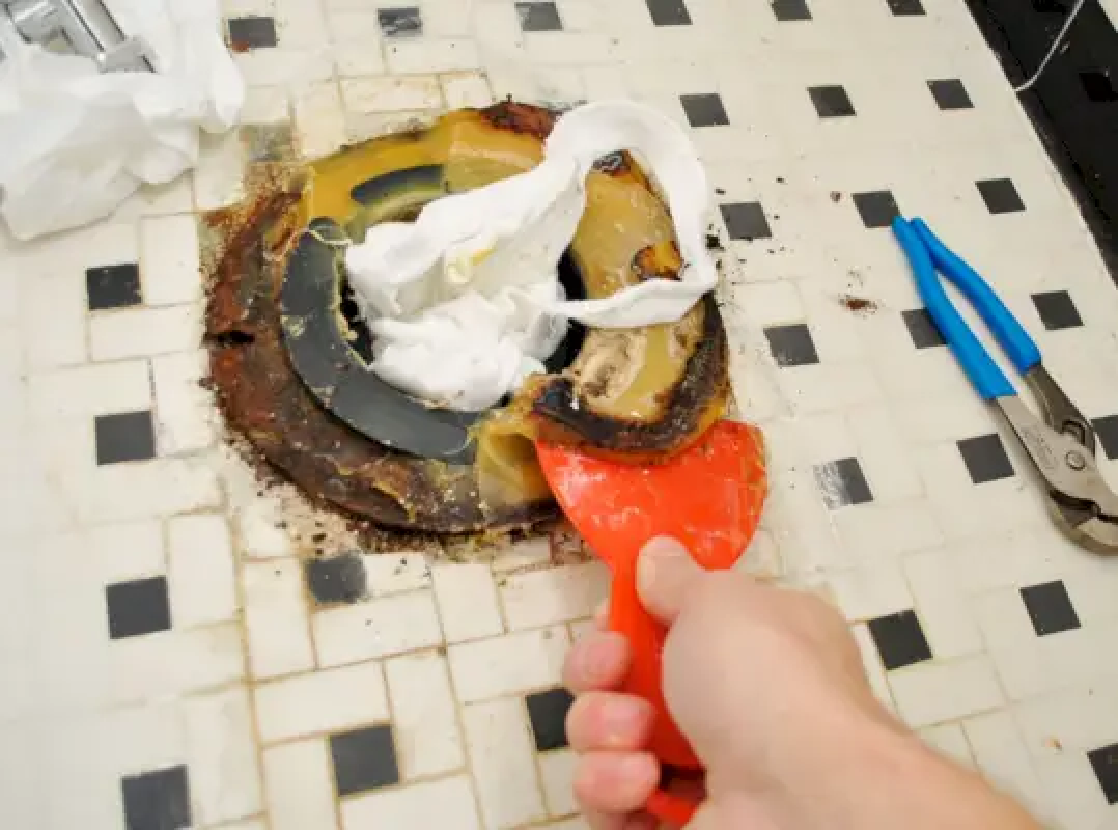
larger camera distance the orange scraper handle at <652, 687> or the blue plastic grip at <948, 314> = The blue plastic grip
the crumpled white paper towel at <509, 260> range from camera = 28.2 inches
